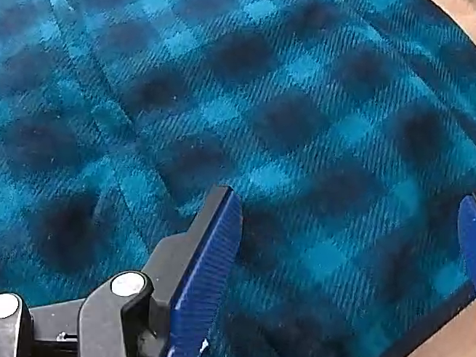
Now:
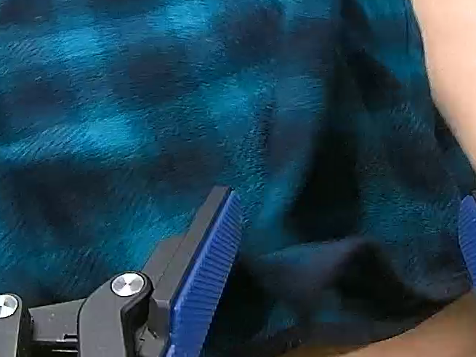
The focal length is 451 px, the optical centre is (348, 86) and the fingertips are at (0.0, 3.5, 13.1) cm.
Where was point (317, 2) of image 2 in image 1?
[405, 35]
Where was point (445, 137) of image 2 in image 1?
out of view
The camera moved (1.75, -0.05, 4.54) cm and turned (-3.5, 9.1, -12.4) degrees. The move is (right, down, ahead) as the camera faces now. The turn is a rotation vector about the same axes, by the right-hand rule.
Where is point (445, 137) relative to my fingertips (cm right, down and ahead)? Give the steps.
In image 1: out of view, so can't triangulate
Depth ~ 27.1 cm
Right of the camera ~ 6.0 cm
Down from the camera ~ 3.1 cm
From the fingertips = (right, down, depth) - fingertips = (6.0, 3.1, 27.1) - (0.0, 3.5, 13.1) = (6.0, -0.4, 14.0) cm
Between the fingers? no
